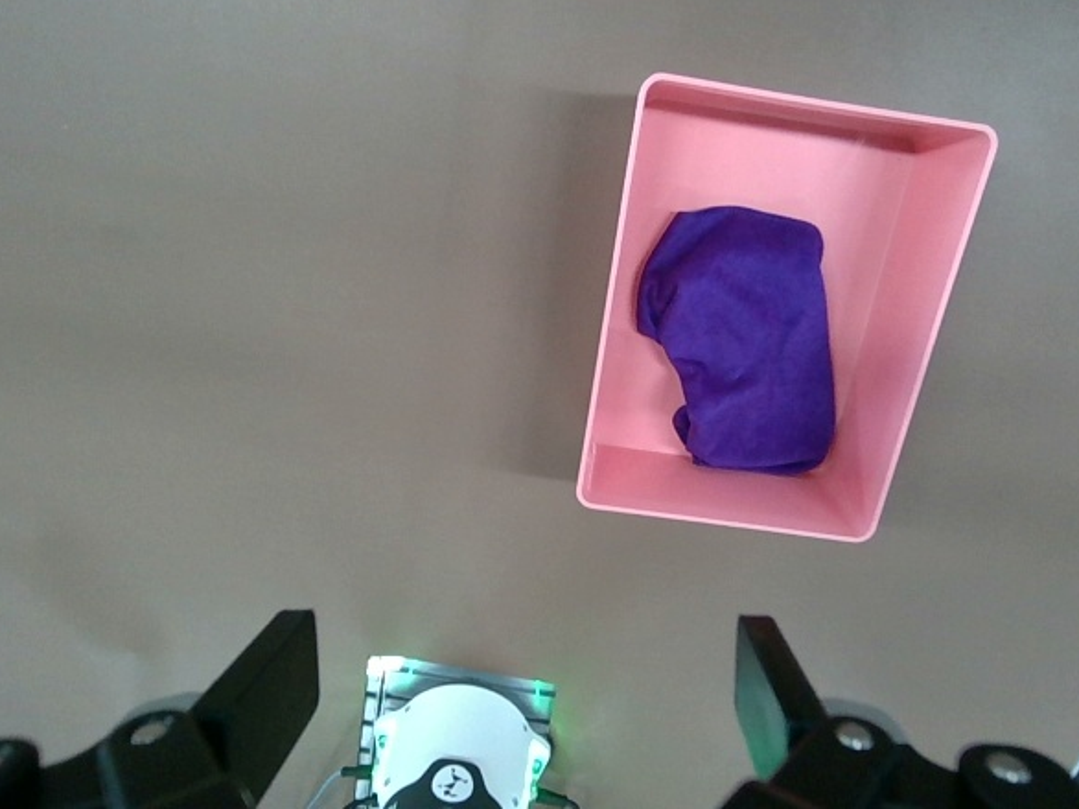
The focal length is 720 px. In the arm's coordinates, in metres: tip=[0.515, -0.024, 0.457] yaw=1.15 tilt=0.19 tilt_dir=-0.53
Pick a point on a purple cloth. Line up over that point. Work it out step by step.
Purple cloth: at (730, 292)
Spot straight below the gripper: (573, 275)
Gap right in the picture: about 0.125 m
Gap up in the picture: about -0.009 m
Picture right, in the arm's axes = (cos(yaw), sin(yaw)) = (cos(1.15), sin(1.15)) = (0.408, 0.913)
Picture up, in the arm's axes = (-sin(yaw), cos(yaw)) = (-0.913, 0.408)
Move = gap right * picture right + gap up * picture up = 0.125 * (0.408, 0.913) + (-0.009) * (-0.913, 0.408) = (0.059, 0.110) m
Target = tip + move = (0.515, -0.024) + (0.059, 0.110) = (0.574, 0.086) m
Length of the move = sqrt(0.059^2 + 0.110^2) = 0.125 m
Lined up before moving (within 0.02 m)? 0.125 >= 0.02, so no
